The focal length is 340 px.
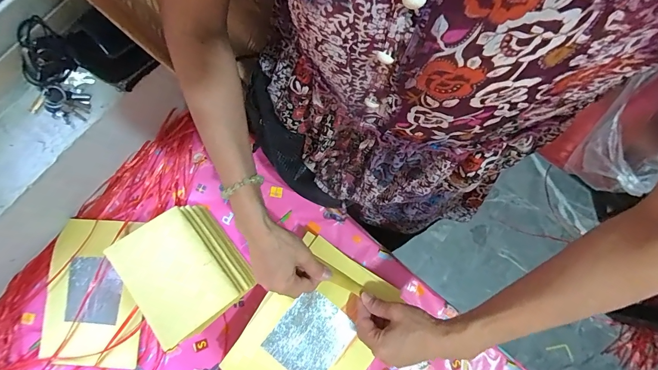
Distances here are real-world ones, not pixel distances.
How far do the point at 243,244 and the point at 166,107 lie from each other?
27.4cm

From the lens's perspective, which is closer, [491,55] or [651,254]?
[491,55]

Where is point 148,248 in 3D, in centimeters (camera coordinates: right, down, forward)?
(-25.3, 8.9, 45.8)

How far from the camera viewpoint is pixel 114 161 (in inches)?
22.25

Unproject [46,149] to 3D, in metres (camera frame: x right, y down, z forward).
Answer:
(-0.411, -0.051, 0.474)

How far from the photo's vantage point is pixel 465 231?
131.0 cm

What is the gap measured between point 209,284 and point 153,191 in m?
0.222

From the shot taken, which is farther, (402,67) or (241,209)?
(241,209)

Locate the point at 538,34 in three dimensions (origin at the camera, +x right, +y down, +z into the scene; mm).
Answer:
(104, -75, 174)

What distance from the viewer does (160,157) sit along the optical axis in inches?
23.15

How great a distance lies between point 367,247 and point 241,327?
245 mm

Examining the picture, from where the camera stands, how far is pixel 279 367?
1.521 feet

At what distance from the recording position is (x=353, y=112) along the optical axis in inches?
12.82

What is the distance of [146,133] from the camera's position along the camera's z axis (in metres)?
0.581

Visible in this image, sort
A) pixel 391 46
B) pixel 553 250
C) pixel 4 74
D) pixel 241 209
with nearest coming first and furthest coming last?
1. pixel 391 46
2. pixel 241 209
3. pixel 4 74
4. pixel 553 250

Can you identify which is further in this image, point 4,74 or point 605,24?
point 4,74

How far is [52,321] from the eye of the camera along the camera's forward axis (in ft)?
1.771

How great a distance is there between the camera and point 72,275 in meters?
0.547

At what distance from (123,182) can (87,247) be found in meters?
0.124

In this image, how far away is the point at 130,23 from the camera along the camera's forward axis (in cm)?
36.3

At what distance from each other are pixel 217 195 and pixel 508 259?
1160 mm

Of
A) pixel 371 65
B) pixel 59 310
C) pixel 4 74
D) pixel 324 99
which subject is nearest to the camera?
pixel 371 65

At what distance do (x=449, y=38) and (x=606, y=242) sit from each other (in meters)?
0.244
